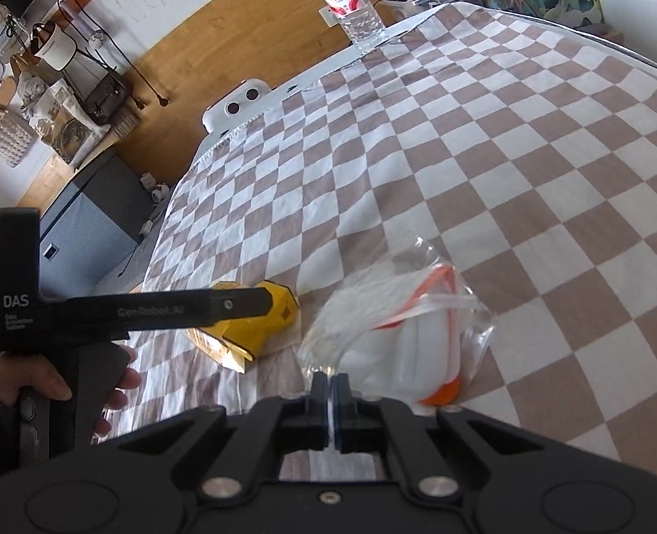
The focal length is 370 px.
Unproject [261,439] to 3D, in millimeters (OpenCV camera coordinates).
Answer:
(-14, 36, 71)

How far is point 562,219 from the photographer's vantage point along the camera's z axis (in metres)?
0.198

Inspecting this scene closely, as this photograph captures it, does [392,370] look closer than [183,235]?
Yes

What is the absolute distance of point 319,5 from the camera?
1.120 meters

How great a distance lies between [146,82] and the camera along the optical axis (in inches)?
47.59

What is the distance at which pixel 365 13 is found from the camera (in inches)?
19.82

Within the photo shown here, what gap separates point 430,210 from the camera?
0.266 metres

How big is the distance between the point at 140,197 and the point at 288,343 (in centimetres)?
142.7

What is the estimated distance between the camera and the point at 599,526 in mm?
34

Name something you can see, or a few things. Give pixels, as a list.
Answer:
- clear bag (395,318)
- box (256,326)

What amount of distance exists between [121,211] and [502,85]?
1.363m

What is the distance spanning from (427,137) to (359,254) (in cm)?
14.6

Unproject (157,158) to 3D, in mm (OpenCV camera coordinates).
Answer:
(-739, -478, 1433)

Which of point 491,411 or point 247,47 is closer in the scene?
point 491,411

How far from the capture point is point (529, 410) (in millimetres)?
145

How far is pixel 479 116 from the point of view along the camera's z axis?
312 mm

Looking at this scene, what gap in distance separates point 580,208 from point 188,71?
1.439 meters

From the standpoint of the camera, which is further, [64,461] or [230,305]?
[230,305]
